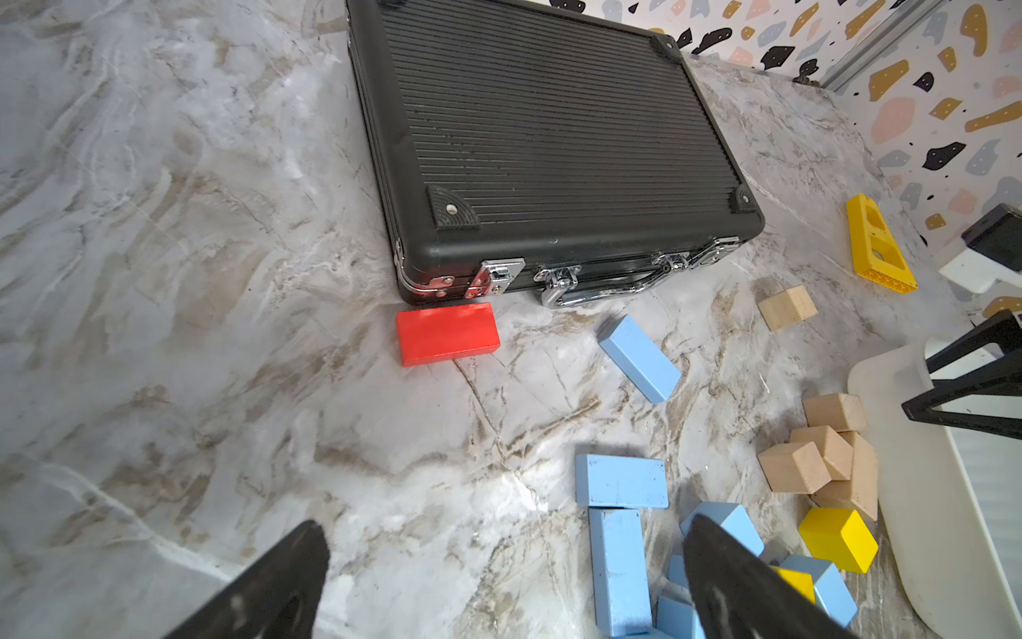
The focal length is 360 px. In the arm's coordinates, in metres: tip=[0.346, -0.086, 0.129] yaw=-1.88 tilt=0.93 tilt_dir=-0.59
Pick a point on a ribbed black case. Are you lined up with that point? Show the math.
Ribbed black case: pixel (555, 163)
Spot straight below the gripper: (431, 516)
Gap right in the picture ≈ 0.053 m
Gap up in the picture ≈ 0.192 m
Picture right, in the arm's axes = (cos(yaw), sin(yaw)) = (cos(-1.88), sin(-1.88)) = (-0.304, -0.953)
Picture up, in the arm's axes = (-sin(yaw), cos(yaw)) = (0.953, -0.304)
Move = gap right × picture right + gap up × picture up = 0.053 × (-0.304, -0.953) + 0.192 × (0.953, -0.304) = (0.167, -0.109) m
New position = tip + move = (0.346, -0.086) + (0.167, -0.109) = (0.513, -0.195) m
Distance to move = √(0.167² + (-0.109)²) = 0.199 m
Lined up (within 0.02 m)? 0.199 ≥ 0.02, so no
